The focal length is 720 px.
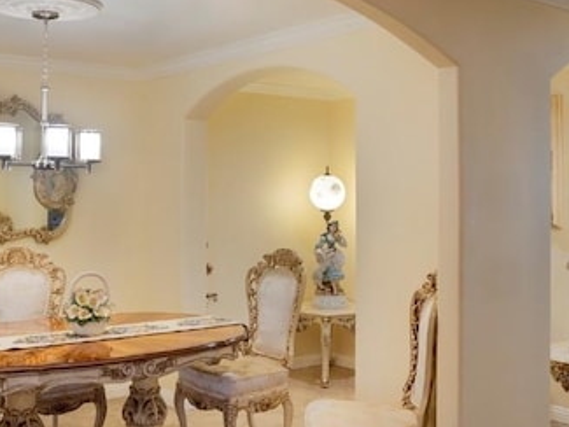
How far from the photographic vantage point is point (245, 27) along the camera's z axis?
4210mm

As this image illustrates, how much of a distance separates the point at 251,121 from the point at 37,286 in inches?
102

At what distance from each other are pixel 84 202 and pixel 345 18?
2517 mm

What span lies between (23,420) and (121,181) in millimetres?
2448

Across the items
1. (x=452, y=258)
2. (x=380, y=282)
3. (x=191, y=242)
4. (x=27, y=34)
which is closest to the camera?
(x=452, y=258)

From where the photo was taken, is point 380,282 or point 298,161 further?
point 298,161

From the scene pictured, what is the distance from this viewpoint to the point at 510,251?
303 cm

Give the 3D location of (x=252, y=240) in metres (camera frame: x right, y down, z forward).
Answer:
(-0.27, 0.24, 6.25)

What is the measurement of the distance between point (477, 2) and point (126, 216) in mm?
3368

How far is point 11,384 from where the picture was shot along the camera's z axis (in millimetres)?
2967

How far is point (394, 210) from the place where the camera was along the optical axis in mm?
3646

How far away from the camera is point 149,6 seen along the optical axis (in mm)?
3798

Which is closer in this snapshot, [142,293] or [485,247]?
[485,247]

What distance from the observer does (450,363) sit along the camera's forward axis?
2857 mm

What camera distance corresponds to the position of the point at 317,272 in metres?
6.22

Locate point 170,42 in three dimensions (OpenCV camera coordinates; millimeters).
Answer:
(-722, -1074, 4632)

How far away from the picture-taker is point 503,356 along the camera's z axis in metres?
3.00

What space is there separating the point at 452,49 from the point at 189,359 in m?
1.84

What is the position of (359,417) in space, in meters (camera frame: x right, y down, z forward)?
(0.33, 0.89, 3.10)

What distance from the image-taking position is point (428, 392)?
3.01 metres

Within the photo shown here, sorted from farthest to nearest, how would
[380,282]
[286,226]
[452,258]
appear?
[286,226], [380,282], [452,258]

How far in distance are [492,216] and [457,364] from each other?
0.62 m

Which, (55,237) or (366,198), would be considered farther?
(55,237)
